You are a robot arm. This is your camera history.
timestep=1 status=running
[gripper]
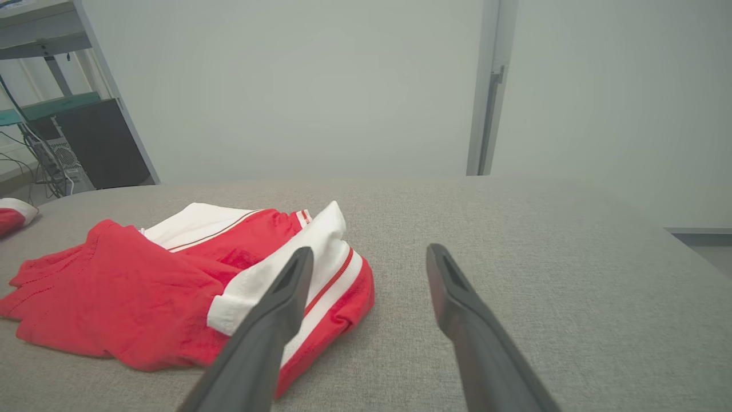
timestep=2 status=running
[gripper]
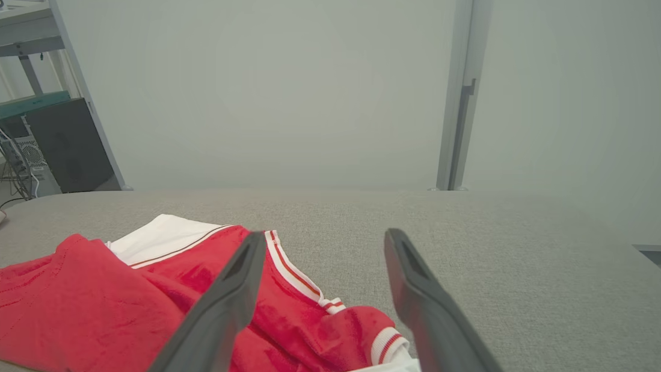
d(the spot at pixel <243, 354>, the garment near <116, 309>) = 13.0 cm
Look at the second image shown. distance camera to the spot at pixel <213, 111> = 80.7 cm
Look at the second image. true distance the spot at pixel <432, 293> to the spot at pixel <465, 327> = 1.2 cm
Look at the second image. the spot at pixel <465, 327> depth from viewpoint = 6.8 cm
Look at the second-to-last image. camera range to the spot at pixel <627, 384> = 17.3 cm
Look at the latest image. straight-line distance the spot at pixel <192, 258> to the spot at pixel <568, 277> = 38.6 cm
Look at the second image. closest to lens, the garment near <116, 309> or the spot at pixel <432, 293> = the spot at pixel <432, 293>
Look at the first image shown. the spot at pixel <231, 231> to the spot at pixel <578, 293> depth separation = 8.9 cm
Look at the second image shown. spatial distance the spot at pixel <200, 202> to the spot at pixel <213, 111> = 40.8 cm
